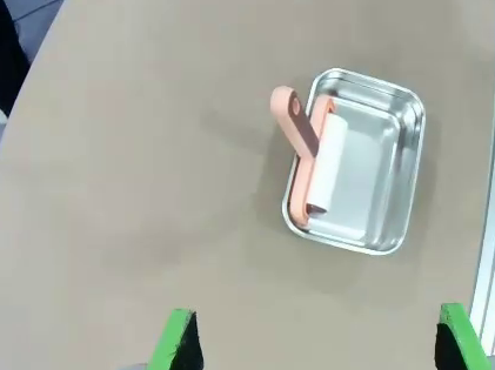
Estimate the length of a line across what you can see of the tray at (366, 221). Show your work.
Real span ≈ 18.6 cm
Opposite edges: (337, 245), (379, 80)
Apparent span = √((379 − 337)² + (245 − 80)²) = 170 px
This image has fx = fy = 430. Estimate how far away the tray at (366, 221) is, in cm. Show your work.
Distance = focal length × real span ÷ apparent span = 430 × 18.6 ÷ 170 = 47.0 cm
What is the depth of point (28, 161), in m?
0.42
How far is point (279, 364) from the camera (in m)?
0.43
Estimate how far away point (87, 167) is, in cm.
43.0
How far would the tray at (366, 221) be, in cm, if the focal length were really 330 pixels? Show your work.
Distance = focal length × real span ÷ apparent span = 330 × 18.6 ÷ 170 = 36.1 cm
